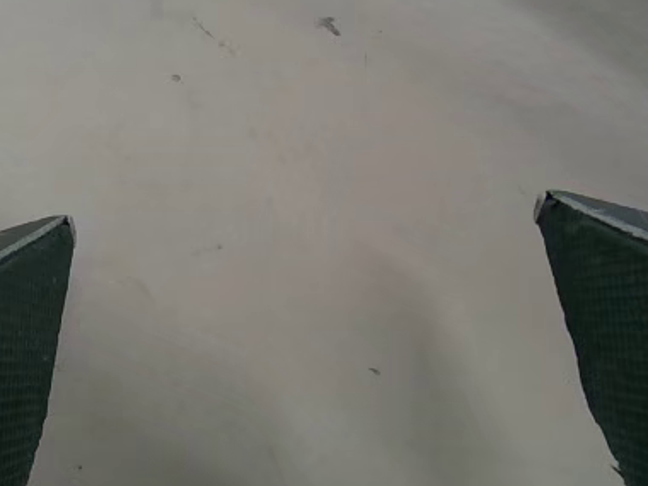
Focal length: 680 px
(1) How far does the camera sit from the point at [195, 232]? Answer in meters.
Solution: 0.137 m
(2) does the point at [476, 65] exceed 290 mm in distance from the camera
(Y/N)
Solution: N
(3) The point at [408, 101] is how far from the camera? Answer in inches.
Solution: 6.9 in
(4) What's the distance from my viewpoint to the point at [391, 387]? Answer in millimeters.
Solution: 125 mm
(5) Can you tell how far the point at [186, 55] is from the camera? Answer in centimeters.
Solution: 17.0 cm
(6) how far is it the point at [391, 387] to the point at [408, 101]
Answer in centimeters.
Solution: 8.2 cm
